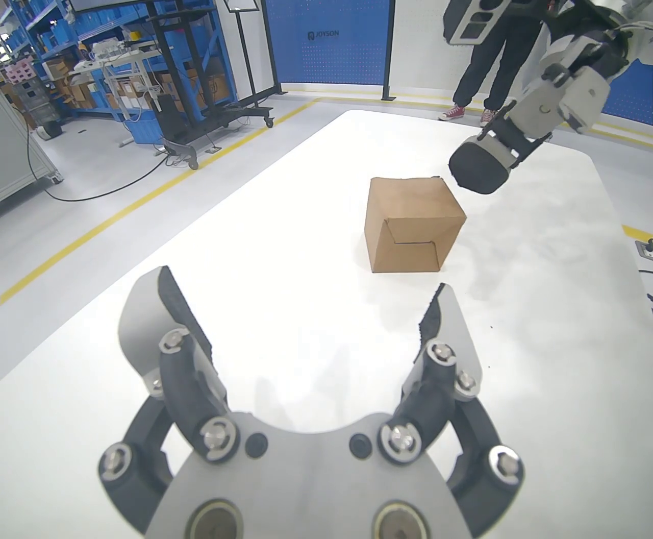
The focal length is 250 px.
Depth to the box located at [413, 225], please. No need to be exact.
0.24 m.
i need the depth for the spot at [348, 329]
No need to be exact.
0.25 m.
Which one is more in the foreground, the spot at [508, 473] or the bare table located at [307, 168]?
The spot at [508, 473].
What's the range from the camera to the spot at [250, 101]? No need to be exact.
2.94 m.
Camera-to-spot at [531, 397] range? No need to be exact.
0.20 m.
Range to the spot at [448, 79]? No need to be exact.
2.38 m.
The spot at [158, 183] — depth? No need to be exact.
1.81 m.
